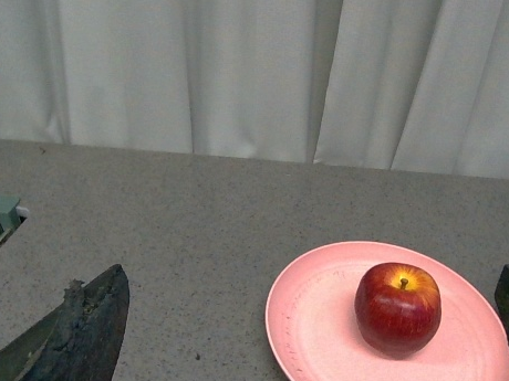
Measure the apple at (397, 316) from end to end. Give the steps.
True span ~ 8.3 cm
Opposite edges: (397, 263), (397, 356)
Span in the image = 356 - 263 = 93 px
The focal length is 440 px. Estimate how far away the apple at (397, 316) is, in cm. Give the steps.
Distance from the camera = focal length * true span / span in the image = 440 * 8.3 / 93 = 39.3 cm
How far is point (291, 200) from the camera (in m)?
0.641
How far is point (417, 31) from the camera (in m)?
0.622
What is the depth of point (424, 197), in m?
0.666
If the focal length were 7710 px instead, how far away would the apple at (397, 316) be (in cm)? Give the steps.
Distance from the camera = focal length * true span / span in the image = 7710 * 8.3 / 93 = 688.1 cm
